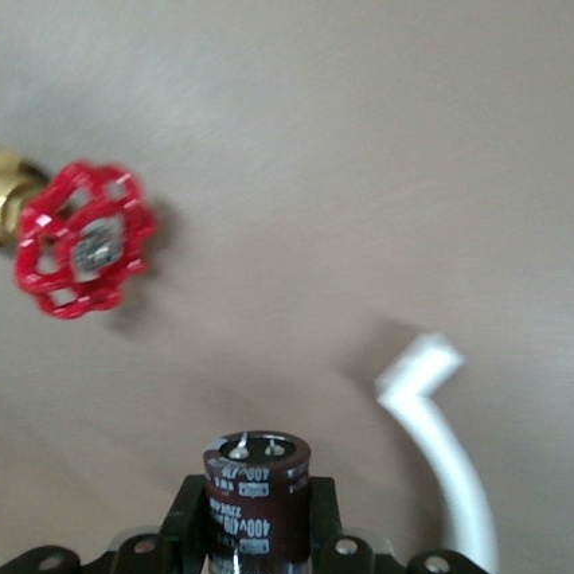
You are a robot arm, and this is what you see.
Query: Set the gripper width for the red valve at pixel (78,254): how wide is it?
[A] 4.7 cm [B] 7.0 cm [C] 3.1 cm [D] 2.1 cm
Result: [A] 4.7 cm
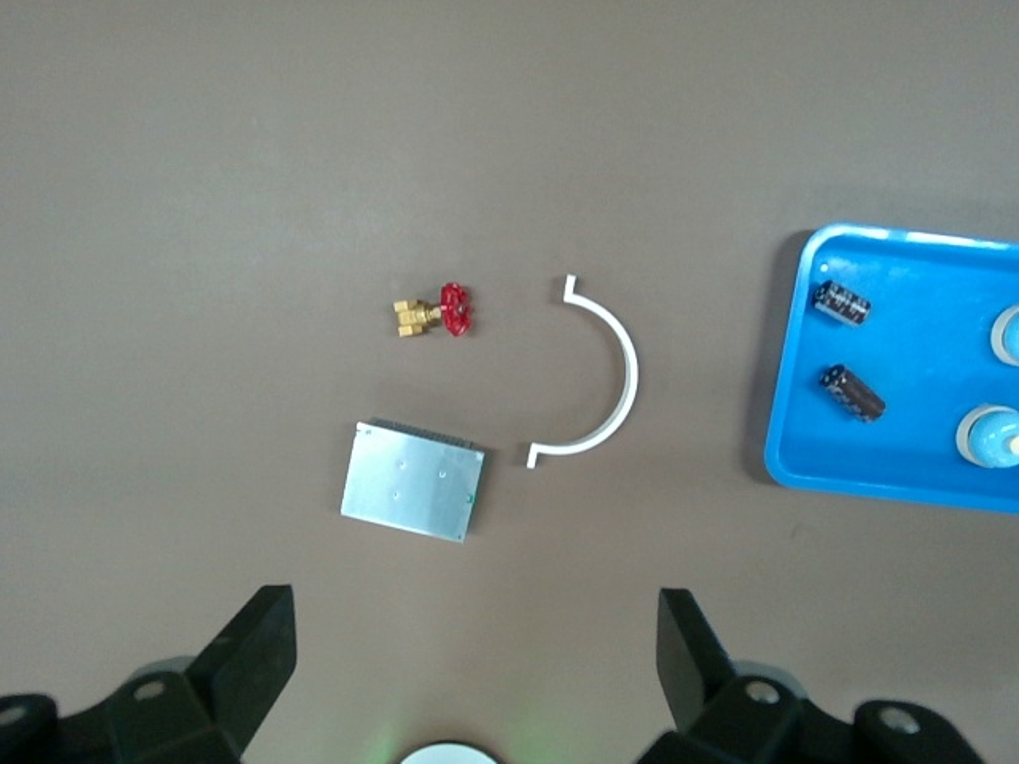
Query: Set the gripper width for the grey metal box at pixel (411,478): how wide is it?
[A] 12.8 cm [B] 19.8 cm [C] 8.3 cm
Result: [A] 12.8 cm
